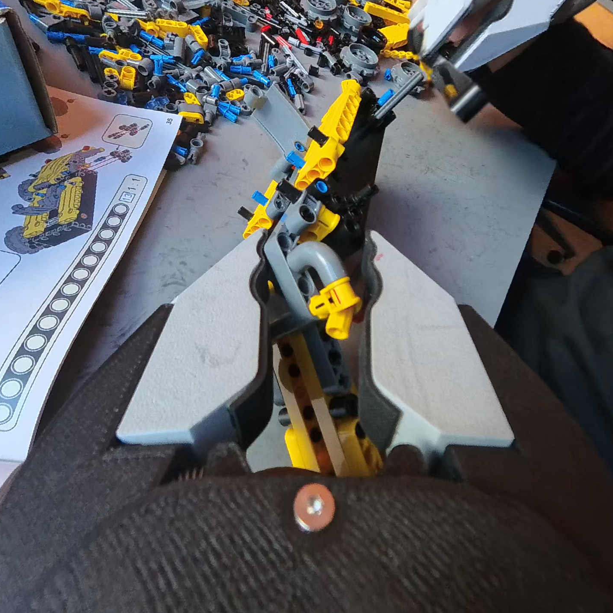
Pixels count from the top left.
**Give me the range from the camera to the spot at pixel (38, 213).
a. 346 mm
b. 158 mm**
b

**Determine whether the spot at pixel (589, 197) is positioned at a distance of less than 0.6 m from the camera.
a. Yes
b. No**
a

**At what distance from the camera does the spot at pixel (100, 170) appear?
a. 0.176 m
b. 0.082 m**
a

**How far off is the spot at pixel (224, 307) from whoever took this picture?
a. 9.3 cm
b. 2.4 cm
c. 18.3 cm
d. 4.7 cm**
a

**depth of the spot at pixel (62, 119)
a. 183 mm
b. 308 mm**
a

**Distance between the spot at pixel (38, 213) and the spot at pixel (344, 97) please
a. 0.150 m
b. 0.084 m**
a

